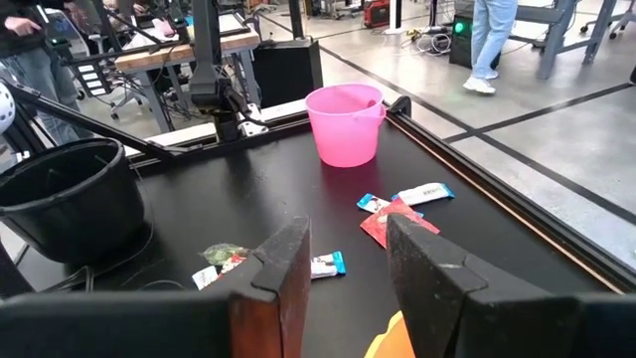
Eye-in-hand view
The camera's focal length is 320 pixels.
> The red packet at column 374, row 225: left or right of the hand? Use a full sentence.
Horizontally, the red packet at column 374, row 225 is offset from the gripper to the right.
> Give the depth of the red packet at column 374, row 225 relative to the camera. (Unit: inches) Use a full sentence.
The estimated depth of the red packet at column 374, row 225 from the camera is 18.5 inches.
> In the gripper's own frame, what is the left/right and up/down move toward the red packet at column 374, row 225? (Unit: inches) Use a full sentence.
To center the red packet at column 374, row 225 on the tool axis, the gripper moves 2.8 inches right and 6.9 inches down.
